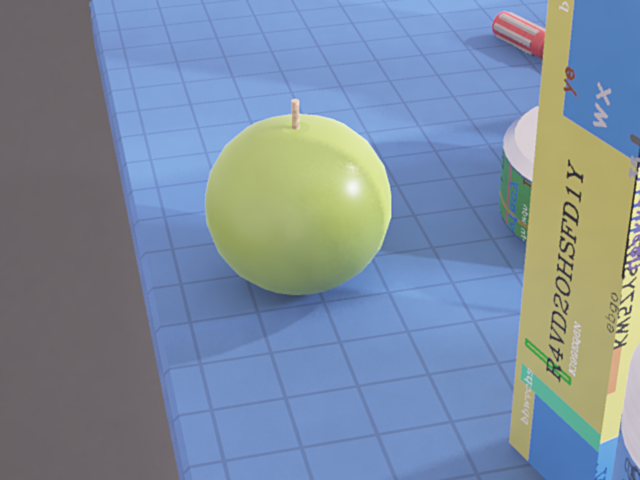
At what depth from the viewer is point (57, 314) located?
1.850m

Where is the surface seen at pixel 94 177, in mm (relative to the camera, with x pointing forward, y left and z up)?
(2194, 401, 111)

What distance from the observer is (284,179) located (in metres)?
0.404

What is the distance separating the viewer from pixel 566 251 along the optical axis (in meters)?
0.317

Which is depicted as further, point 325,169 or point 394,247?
point 394,247

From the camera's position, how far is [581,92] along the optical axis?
0.963ft

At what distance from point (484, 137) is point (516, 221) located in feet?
0.283

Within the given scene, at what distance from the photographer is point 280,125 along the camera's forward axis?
0.421m

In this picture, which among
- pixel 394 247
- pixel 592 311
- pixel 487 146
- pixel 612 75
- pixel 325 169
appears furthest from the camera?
pixel 487 146

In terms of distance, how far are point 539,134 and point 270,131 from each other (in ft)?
0.420

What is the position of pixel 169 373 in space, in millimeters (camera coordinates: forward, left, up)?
(405, 49, -44)

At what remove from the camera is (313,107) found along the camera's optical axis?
56.4 centimetres

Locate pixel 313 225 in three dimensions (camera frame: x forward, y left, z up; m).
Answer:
(0.404, 0.002, 0.005)

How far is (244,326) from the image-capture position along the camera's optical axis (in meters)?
0.426

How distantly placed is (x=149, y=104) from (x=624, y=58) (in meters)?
0.329

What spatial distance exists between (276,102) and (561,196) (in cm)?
27.4

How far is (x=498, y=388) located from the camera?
39.6 centimetres

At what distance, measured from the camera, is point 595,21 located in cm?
28.2

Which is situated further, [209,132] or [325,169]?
[209,132]

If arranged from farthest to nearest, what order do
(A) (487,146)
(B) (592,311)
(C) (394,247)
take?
(A) (487,146)
(C) (394,247)
(B) (592,311)

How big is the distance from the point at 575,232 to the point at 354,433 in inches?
4.17

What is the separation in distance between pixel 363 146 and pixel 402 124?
0.424ft
